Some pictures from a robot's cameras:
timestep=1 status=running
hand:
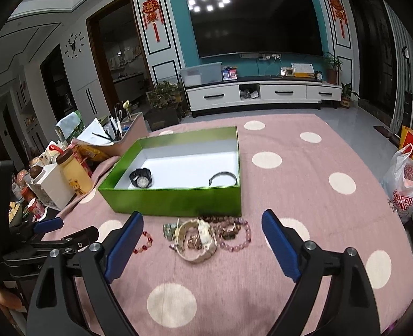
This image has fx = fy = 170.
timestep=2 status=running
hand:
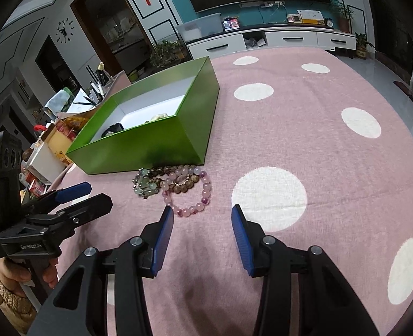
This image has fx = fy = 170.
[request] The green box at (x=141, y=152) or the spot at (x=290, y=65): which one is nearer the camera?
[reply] Depth-wise, of the green box at (x=141, y=152) and the spot at (x=290, y=65), the nearer is the green box at (x=141, y=152).
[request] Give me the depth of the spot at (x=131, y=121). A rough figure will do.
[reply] The depth of the spot at (x=131, y=121) is 0.4 metres.
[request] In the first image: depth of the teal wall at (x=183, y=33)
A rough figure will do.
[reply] The range from the camera to the teal wall at (x=183, y=33) is 1.5 metres.
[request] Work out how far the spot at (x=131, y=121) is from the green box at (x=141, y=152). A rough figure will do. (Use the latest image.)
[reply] The segment joining the spot at (x=131, y=121) and the green box at (x=141, y=152) has a length of 0.2 metres.
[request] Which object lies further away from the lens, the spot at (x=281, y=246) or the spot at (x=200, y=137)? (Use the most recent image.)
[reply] Given the spot at (x=281, y=246) and the spot at (x=200, y=137), the farther one from the lens is the spot at (x=200, y=137).
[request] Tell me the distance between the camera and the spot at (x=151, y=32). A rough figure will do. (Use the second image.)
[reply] The scene depth at the spot at (x=151, y=32) is 1.5 metres.
